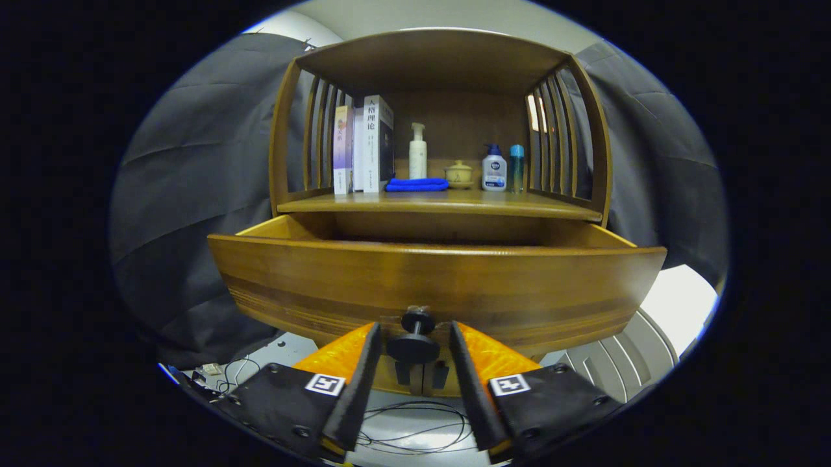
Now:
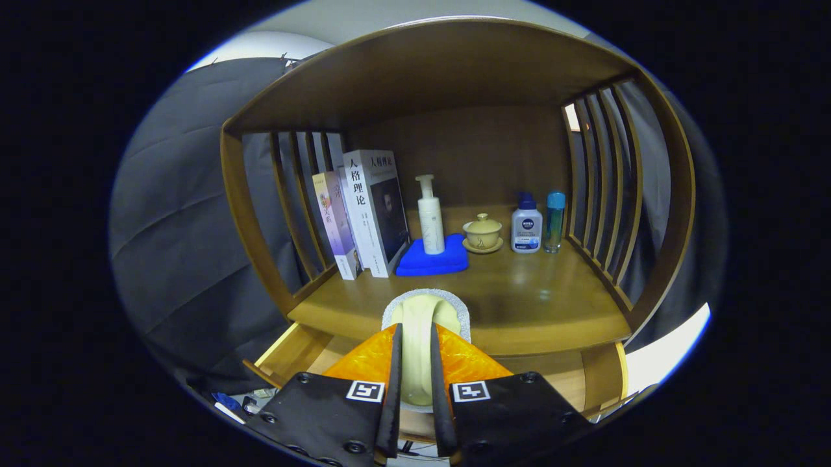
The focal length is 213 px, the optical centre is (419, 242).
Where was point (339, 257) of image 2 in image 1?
[338, 170]
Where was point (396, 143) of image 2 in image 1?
[396, 107]
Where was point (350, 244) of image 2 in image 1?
[350, 164]
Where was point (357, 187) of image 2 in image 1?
[370, 117]
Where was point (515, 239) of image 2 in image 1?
[485, 177]
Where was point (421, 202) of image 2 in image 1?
[412, 143]
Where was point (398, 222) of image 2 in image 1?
[389, 161]
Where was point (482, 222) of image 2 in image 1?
[459, 164]
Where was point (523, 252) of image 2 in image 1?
[492, 189]
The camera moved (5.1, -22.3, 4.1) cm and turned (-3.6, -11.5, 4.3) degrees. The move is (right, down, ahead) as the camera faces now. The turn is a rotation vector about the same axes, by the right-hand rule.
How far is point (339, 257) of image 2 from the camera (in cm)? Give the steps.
Match in image 1: (338, 170)
Lens distortion: too large to triangulate
Depth by eye: about 39.0 cm
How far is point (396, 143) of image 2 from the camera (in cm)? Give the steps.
Match in image 1: (396, 107)
Lens distortion: too large to triangulate
Depth by eye: about 45.9 cm
